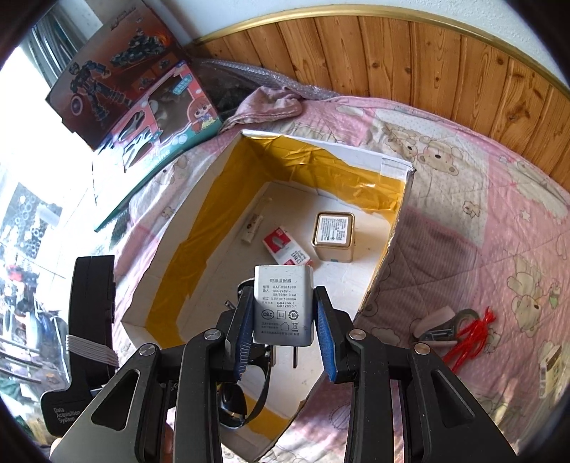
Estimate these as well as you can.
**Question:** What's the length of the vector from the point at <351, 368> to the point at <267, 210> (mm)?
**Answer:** 302

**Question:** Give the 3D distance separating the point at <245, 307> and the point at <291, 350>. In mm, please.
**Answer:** 192

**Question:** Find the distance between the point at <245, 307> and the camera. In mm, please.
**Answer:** 99

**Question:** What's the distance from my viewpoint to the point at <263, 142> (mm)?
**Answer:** 273

